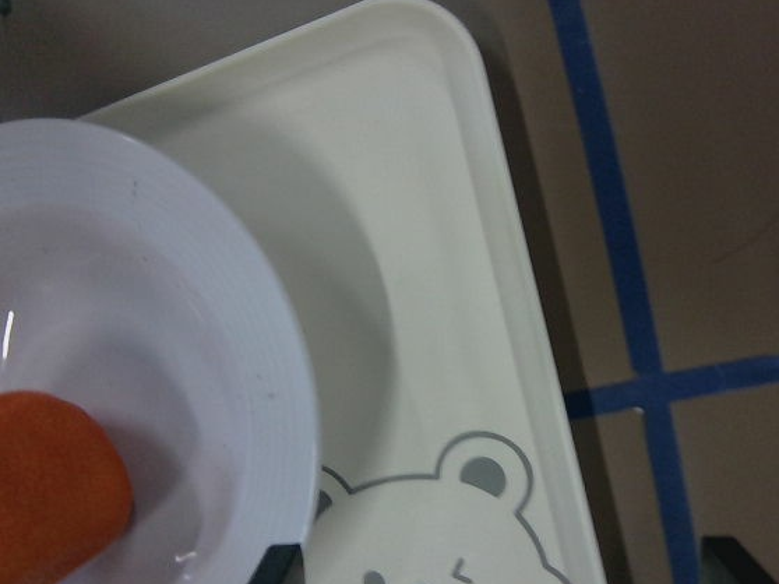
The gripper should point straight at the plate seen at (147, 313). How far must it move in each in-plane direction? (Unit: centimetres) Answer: Left by 12.8 centimeters, then up by 5.1 centimeters.
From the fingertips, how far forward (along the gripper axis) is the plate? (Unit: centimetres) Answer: ~9.3 centimeters.
